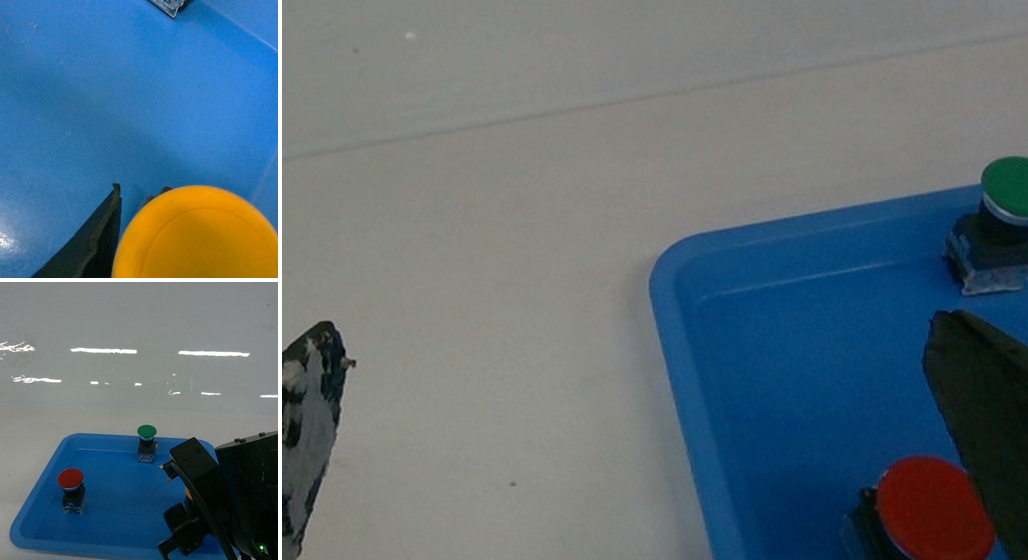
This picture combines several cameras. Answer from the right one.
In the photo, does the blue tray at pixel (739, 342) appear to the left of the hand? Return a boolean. false
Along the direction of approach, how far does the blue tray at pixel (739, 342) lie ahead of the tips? 20.6 centimetres
